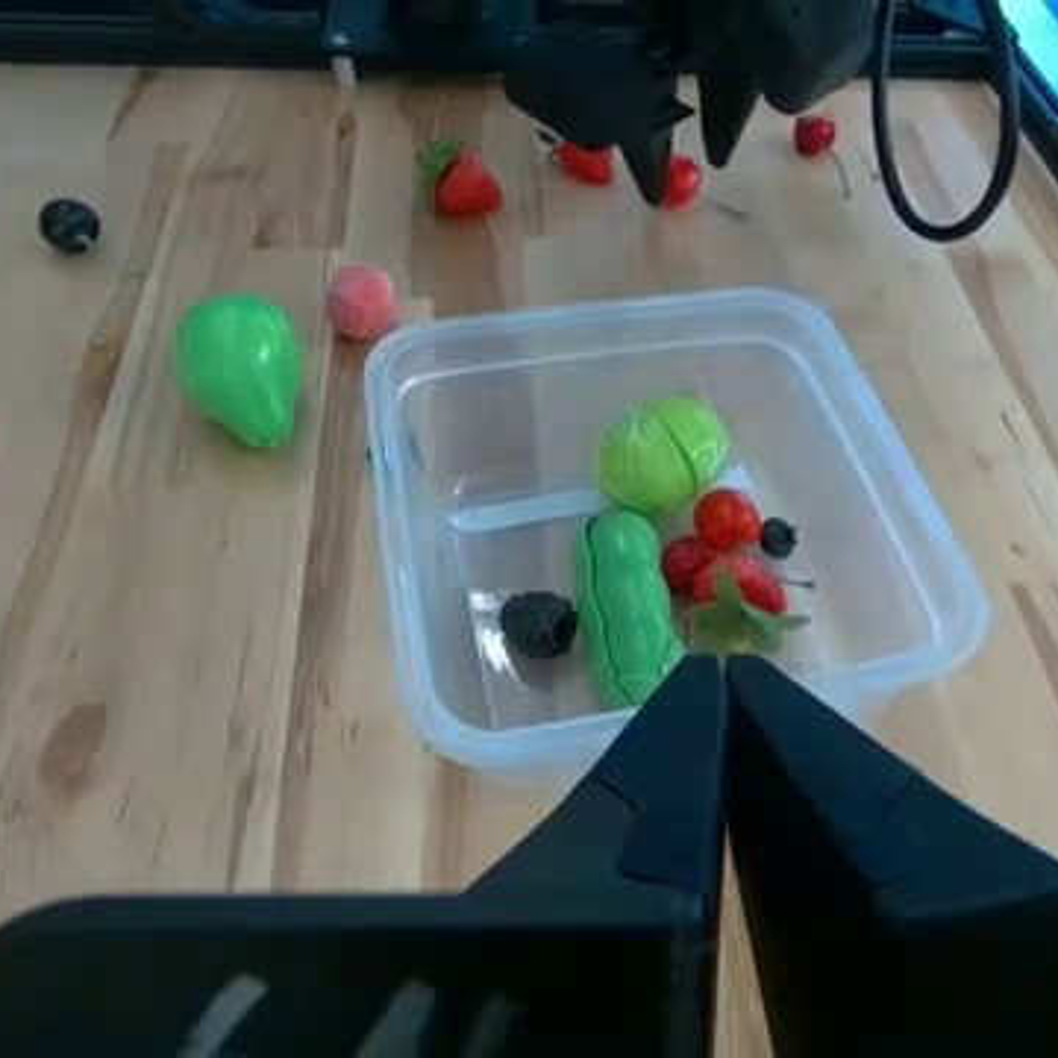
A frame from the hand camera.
Is the round green ball's width under 2 cm? Write 1 for yes and 0 for no.

0

Estimate how far from the lens the round green ball is. I need it in cm.

35.6 cm

How far off is the dark berry from whoever took this picture, in cm?

32.4 cm

